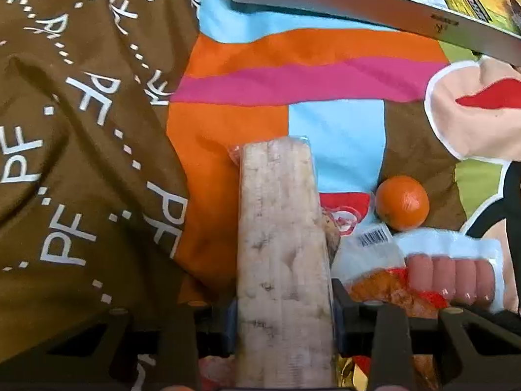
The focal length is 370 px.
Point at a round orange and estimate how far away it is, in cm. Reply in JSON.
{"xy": [402, 202], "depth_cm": 21.4}
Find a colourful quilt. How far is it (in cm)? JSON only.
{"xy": [332, 76], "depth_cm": 23.6}
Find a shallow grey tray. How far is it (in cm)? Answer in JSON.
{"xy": [381, 7], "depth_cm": 24.1}
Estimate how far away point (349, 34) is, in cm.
25.4
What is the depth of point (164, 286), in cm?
17.0
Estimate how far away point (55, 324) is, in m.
0.131
